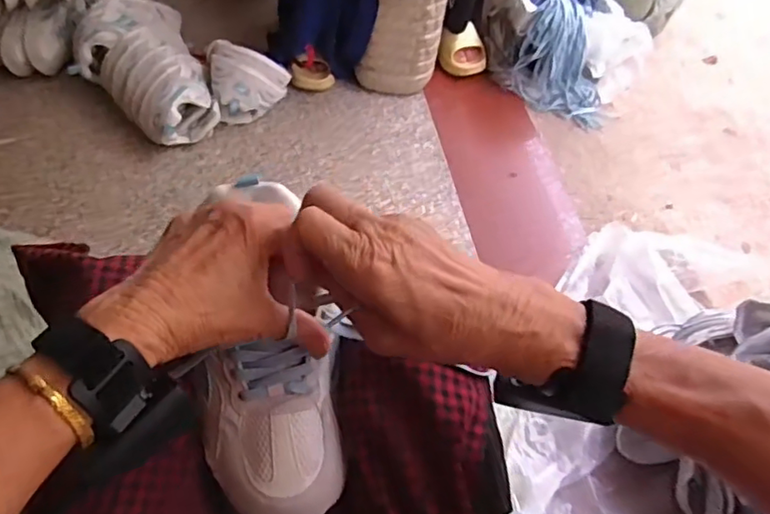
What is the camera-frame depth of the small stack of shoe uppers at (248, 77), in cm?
123.2
